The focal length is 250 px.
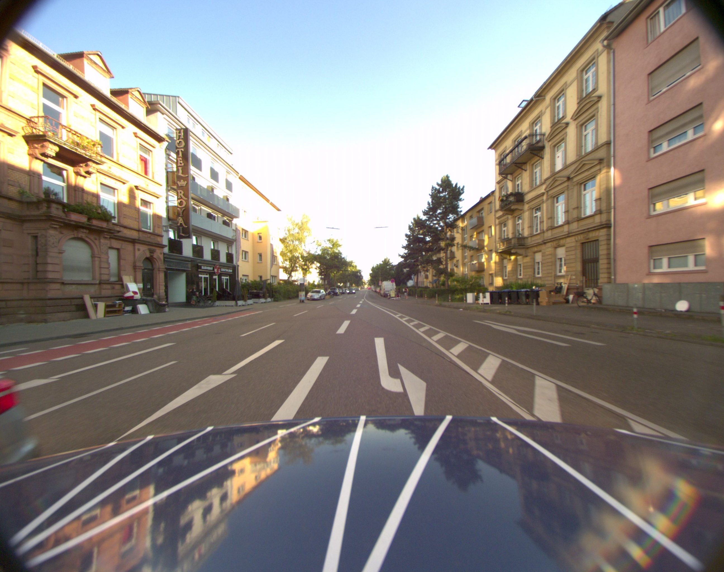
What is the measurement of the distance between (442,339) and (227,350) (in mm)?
6380

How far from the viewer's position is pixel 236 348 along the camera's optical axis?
7367 mm

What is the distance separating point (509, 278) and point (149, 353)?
91.9 feet

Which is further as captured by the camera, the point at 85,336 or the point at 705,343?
the point at 85,336

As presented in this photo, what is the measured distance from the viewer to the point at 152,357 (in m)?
6.69

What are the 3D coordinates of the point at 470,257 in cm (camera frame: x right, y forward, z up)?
(1483, 3523, 440)

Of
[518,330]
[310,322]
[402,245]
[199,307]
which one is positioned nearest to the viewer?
[518,330]

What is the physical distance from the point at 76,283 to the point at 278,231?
27650mm

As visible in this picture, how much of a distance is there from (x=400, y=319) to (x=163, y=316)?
14.3m

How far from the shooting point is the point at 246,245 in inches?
1289

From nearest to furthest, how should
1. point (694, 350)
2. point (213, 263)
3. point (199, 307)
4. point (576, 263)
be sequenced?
point (694, 350) → point (576, 263) → point (199, 307) → point (213, 263)

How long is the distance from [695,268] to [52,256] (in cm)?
2907

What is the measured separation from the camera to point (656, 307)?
1155cm

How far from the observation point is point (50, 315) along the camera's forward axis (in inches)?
455

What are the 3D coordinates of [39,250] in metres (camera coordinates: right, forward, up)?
(-14.75, 11.59, 1.72)

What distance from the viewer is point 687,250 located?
11356mm

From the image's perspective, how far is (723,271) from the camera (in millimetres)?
10137

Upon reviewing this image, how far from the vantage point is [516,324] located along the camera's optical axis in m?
11.3

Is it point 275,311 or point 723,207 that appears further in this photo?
point 275,311

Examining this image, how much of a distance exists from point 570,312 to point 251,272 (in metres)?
33.4

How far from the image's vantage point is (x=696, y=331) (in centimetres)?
832

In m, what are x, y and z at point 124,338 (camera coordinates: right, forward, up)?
(-9.31, 9.89, -1.91)

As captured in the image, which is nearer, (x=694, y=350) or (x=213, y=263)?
(x=694, y=350)
